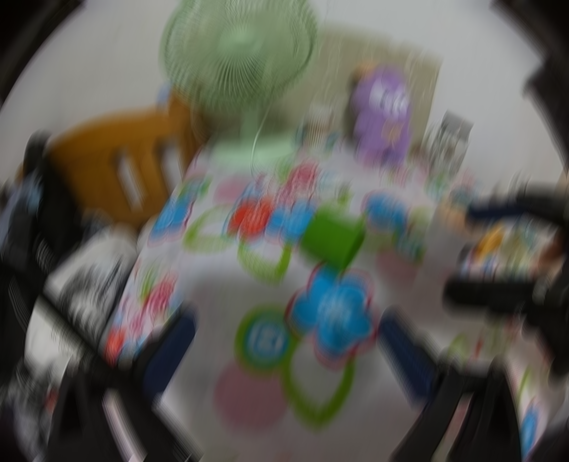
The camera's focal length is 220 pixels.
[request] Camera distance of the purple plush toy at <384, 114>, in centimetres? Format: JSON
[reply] {"estimate_cm": 34.8}
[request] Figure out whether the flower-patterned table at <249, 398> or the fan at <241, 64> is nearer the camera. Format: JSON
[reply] {"estimate": "flower-patterned table"}
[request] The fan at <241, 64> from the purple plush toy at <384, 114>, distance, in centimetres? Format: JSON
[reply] {"estimate_cm": 29.6}
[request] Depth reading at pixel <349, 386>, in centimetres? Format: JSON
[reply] {"estimate_cm": 14.3}
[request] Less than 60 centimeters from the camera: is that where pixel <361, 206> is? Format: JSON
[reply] {"estimate": true}
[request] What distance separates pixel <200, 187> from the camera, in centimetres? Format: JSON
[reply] {"estimate_cm": 31.4}
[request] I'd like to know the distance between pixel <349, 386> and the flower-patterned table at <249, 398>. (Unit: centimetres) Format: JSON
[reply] {"estimate_cm": 7.9}
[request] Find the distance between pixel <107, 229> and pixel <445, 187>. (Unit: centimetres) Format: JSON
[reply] {"estimate_cm": 99.0}
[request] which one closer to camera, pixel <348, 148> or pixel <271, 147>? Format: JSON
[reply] {"estimate": "pixel <271, 147>"}
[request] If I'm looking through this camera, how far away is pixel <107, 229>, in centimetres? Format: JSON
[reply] {"estimate_cm": 56.9}
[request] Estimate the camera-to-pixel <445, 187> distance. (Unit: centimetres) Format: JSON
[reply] {"estimate_cm": 37.2}
